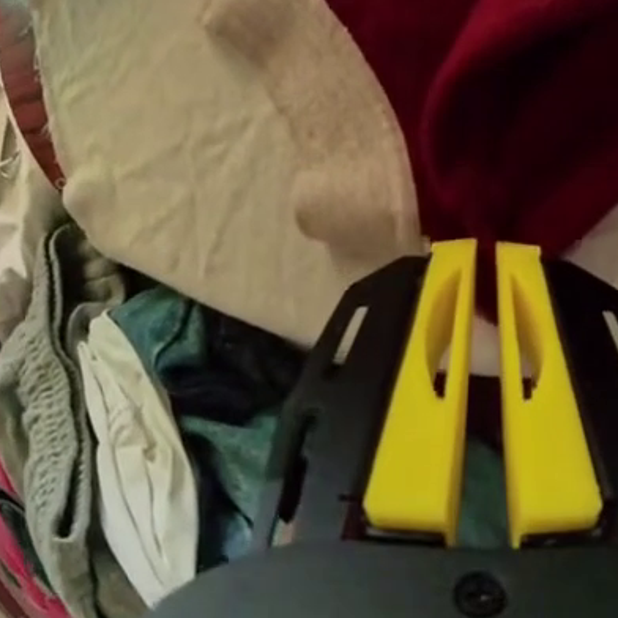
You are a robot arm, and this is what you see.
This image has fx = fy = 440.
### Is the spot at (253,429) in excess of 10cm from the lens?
yep

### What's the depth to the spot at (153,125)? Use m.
0.292m

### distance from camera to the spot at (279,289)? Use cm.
26.2cm

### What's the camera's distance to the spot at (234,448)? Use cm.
28.3cm

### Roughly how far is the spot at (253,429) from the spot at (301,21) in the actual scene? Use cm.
24.0cm

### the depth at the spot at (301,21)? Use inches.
8.5in

